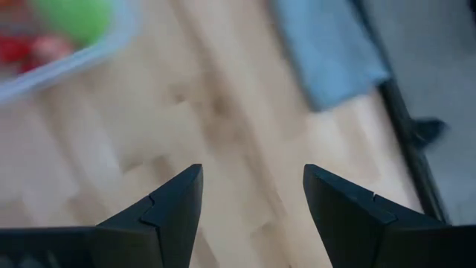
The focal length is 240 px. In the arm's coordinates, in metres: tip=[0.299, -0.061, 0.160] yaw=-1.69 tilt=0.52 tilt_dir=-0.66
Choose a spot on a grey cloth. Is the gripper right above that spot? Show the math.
Grey cloth: pixel (339, 67)
Spot straight below the gripper: (201, 161)
Offset right in the image ≈ 0.188 m
Offset up in the image ≈ 0.128 m
Image right, in the arm's axes = (cos(yaw), sin(yaw)) = (cos(-1.69), sin(-1.69)) = (-0.119, -0.993)
Image up, in the arm's axes = (-sin(yaw), cos(yaw)) = (0.993, -0.119)
Move = offset right × image right + offset up × image up = 0.188 × (-0.119, -0.993) + 0.128 × (0.993, -0.119) = (0.105, -0.202) m
New position = tip + move = (0.299, -0.061) + (0.105, -0.202) = (0.404, -0.263) m
Distance to move = √(0.105² + (-0.202)²) = 0.228 m
Lined up (within 0.02 m)? 0.228 ≥ 0.02, so no
